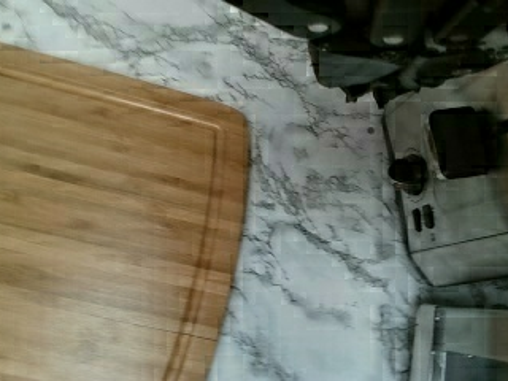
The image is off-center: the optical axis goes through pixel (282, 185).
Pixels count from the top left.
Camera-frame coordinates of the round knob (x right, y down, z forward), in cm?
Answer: (8.8, -1.2, 34.1)
